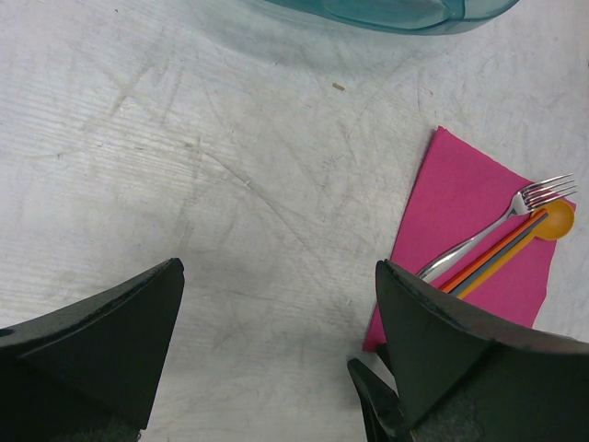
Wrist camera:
The direction the spoon near <557, 223> must move sideways to be horizontally centred in the image is left.
Comparing the pink napkin near <463, 191> and the fork near <535, 195>, the object at the smaller distance from the gripper's fingertips is the pink napkin.
